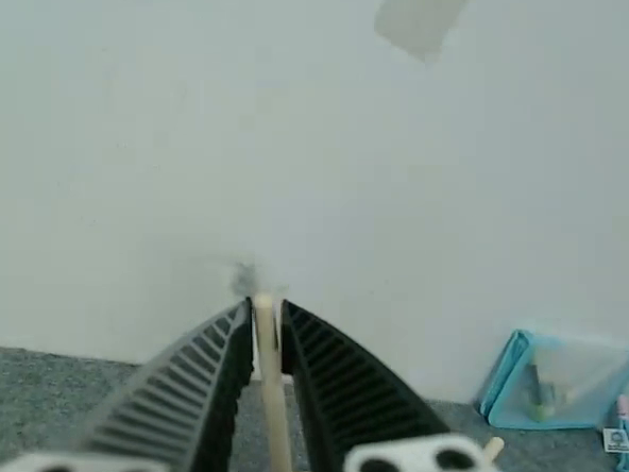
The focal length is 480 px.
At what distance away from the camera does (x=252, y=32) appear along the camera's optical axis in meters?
0.292

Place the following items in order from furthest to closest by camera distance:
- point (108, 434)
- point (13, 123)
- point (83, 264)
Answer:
point (83, 264) > point (13, 123) > point (108, 434)

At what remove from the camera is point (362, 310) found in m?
0.451

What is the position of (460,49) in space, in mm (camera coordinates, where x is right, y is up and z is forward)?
(100, 128, 332)

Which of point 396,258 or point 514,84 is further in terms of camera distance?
point 396,258

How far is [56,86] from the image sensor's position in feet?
0.921

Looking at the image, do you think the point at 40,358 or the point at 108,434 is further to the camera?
the point at 40,358

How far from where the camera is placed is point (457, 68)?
340mm

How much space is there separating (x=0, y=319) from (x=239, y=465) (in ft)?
0.690

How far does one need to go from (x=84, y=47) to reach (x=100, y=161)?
0.072 metres

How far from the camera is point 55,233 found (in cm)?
33.5

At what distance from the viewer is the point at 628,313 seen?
1.826 feet

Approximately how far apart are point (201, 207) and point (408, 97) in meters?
0.170

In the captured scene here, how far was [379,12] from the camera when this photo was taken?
0.304 m

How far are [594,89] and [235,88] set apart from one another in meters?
0.276

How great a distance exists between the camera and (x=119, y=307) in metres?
0.386

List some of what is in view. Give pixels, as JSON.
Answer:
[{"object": "teal container", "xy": [556, 386]}]

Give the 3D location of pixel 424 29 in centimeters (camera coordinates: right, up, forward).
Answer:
(7.2, 13.6, 31.8)
